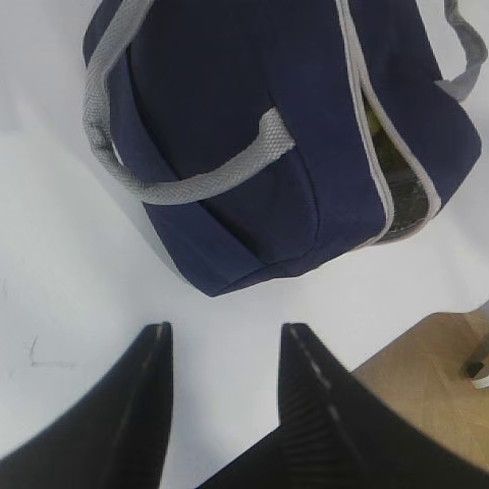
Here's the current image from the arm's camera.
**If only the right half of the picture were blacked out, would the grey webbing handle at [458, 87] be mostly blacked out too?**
Yes

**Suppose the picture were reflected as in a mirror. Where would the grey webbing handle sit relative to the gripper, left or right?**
Left

